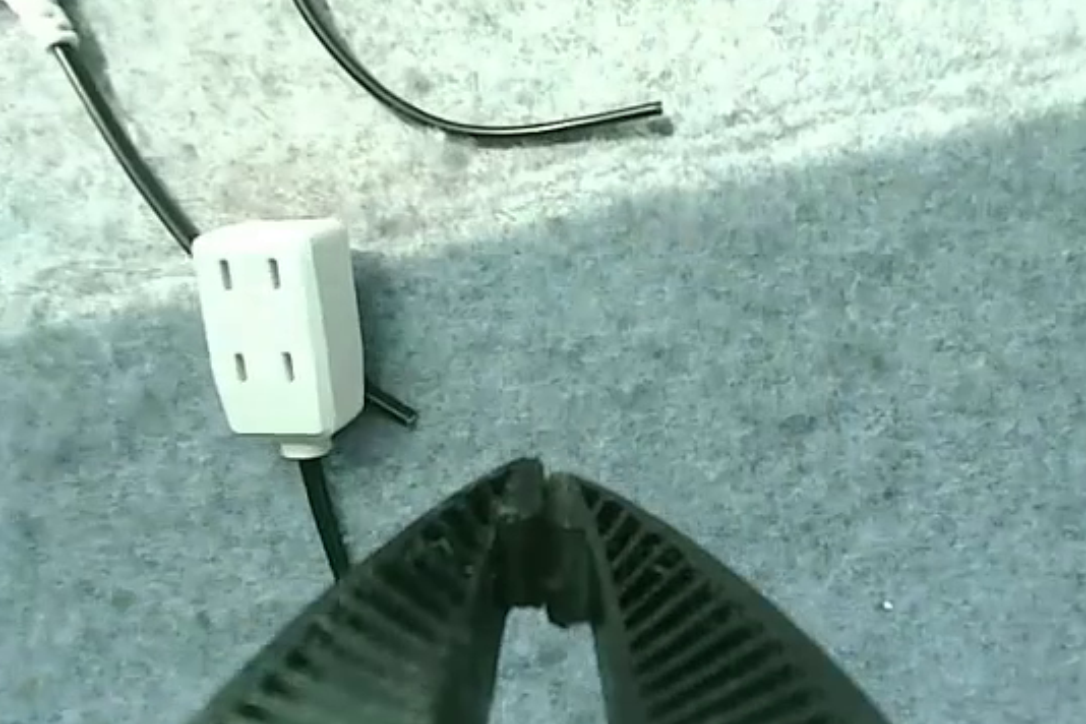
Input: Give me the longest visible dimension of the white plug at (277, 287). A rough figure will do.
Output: around 6 centimeters
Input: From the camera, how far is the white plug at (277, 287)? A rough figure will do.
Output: around 21 centimeters
